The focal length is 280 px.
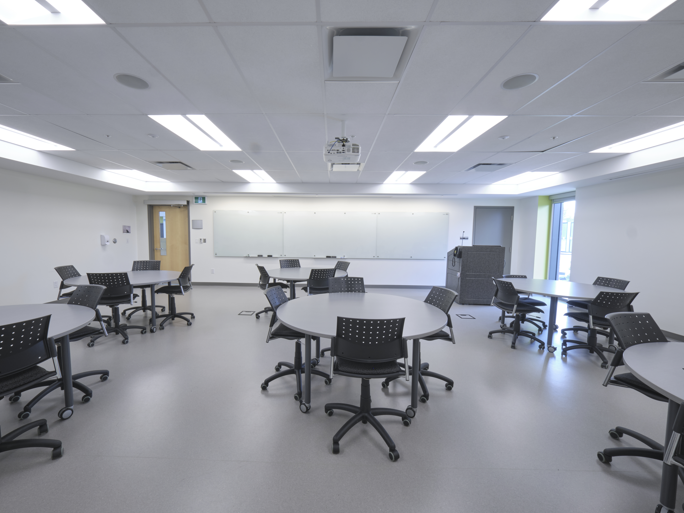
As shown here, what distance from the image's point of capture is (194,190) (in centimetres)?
712

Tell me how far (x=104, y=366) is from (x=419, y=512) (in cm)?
359

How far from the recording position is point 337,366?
208cm

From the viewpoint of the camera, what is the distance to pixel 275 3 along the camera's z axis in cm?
164

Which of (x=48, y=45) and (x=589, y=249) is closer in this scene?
(x=48, y=45)

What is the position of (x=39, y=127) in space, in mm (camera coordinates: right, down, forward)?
(-3951, -1681, 3429)

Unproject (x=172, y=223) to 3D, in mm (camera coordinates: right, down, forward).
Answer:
(-5050, -985, 8009)

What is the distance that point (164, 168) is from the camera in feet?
18.2

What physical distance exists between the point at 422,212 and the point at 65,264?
8741 millimetres

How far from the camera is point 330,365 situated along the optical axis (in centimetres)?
235

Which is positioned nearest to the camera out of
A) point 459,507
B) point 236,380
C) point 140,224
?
point 459,507

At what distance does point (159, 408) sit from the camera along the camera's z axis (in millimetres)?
2432

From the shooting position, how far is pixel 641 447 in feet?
6.77

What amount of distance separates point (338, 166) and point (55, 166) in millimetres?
5232

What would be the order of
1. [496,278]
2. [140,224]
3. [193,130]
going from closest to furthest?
[193,130]
[496,278]
[140,224]

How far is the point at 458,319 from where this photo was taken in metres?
5.45

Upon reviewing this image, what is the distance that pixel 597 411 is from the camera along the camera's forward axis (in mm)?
2661

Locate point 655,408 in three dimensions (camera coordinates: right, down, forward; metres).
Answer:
(2.93, 1.42, 2.74)

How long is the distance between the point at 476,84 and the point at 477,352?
326cm

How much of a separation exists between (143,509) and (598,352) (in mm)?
5123

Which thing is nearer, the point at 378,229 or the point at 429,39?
the point at 429,39

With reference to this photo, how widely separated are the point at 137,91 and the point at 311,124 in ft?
5.85

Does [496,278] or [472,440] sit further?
[496,278]
